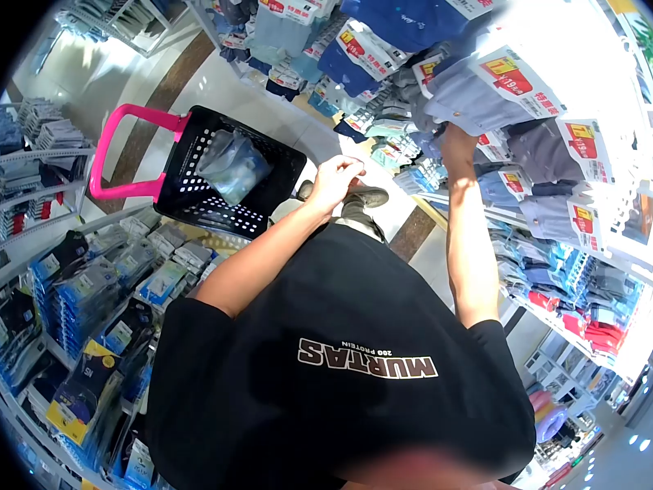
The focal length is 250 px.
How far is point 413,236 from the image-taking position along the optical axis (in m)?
1.716

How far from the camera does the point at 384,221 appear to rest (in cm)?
153.9

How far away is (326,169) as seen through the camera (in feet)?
1.360

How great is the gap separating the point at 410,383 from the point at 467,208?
0.289m

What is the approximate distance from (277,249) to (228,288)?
0.096 metres

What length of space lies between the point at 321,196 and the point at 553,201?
41.3 centimetres

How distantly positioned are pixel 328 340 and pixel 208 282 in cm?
21.8

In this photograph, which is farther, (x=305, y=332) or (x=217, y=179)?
(x=217, y=179)

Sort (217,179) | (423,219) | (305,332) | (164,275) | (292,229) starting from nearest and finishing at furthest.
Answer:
(305,332), (292,229), (164,275), (217,179), (423,219)

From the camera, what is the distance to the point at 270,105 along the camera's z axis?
1.261 meters

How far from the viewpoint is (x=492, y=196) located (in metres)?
0.558

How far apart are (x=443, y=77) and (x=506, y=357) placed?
0.375 metres

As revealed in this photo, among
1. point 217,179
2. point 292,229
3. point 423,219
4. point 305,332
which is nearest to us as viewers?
point 305,332

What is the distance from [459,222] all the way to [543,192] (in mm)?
193

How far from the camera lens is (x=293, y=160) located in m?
1.307

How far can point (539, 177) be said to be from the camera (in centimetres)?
27.8

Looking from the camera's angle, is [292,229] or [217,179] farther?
[217,179]

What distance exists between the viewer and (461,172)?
0.357 meters

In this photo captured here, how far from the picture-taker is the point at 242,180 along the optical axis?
1141mm

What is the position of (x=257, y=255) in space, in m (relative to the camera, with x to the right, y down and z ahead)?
(-0.105, 0.016, 0.372)

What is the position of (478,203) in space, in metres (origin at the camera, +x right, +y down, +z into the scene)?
(0.247, -0.072, 0.352)

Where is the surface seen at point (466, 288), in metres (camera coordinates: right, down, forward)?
(0.224, 0.068, 0.352)
